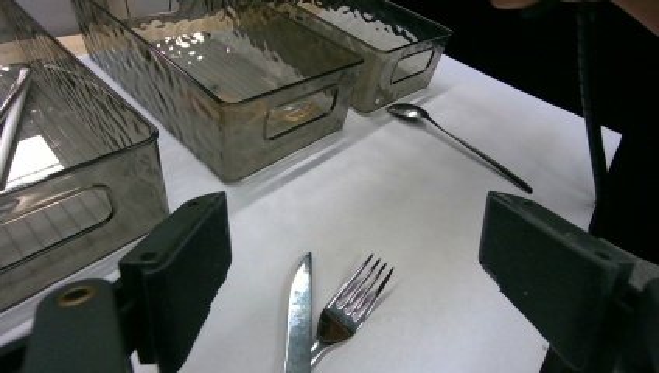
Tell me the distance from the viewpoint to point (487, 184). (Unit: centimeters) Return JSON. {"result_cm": 34.0}
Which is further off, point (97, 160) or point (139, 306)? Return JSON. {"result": "point (97, 160)"}
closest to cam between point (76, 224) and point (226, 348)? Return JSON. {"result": "point (226, 348)"}
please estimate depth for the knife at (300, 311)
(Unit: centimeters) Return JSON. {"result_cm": 20.8}
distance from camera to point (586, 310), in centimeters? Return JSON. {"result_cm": 6.3}
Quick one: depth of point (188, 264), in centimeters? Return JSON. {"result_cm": 7.3}
